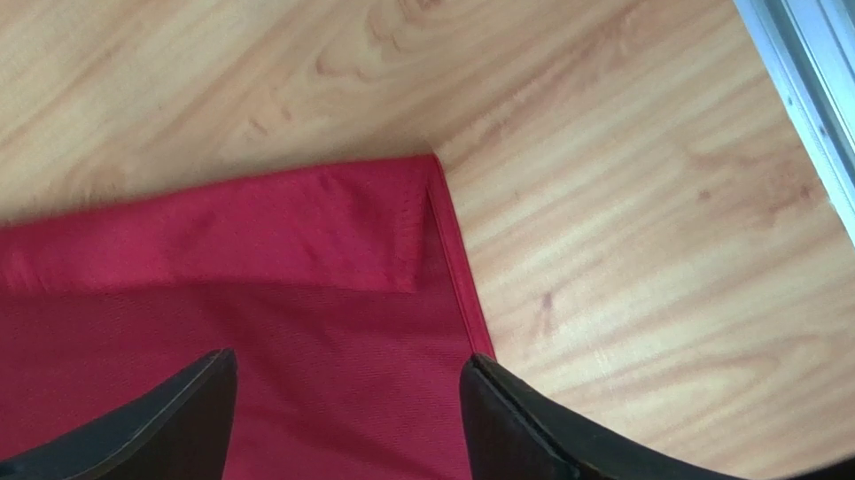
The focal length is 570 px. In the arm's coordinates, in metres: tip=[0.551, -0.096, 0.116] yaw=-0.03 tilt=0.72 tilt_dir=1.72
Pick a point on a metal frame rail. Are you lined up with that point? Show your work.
Metal frame rail: pixel (839, 100)
Going straight down, the gripper lands at: (381, 300)
Offset right in the image ≈ 0.159 m
Offset up in the image ≈ 0.074 m
Image right, in the arm's axes = (cos(yaw), sin(yaw)) = (cos(-0.03), sin(-0.03)) = (1.000, -0.030)
Image up, in the arm's axes = (-sin(yaw), cos(yaw)) = (0.030, 1.000)
Move = offset right · image right + offset up · image up = 0.159 · (1.000, -0.030) + 0.074 · (0.030, 1.000) = (0.161, 0.069) m
Goal = tip + move = (0.551, -0.096) + (0.161, 0.069) = (0.712, -0.027) m
Length of the move = √(0.161² + 0.069²) = 0.175 m
Lined up (within 0.02 m)? 0.175 ≥ 0.02, so no
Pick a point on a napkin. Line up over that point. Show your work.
Napkin: pixel (187, 287)
Going straight down, the gripper lands at: (381, 300)
Offset right in the image ≈ -0.085 m
Offset up in the image ≈ 0.004 m
Image right, in the arm's axes = (cos(yaw), sin(yaw)) = (cos(-0.03), sin(-0.03)) = (1.000, -0.030)
Image up, in the arm's axes = (-sin(yaw), cos(yaw)) = (0.030, 1.000)
Move = offset right · image right + offset up · image up = -0.085 · (1.000, -0.030) + 0.004 · (0.030, 1.000) = (-0.085, 0.007) m
Goal = tip + move = (0.551, -0.096) + (-0.085, 0.007) = (0.466, -0.089) m
Length of the move = √((-0.085)² + 0.007²) = 0.085 m
Lined up to begin with (within 0.02 m)? 0.085 ≥ 0.02, so no
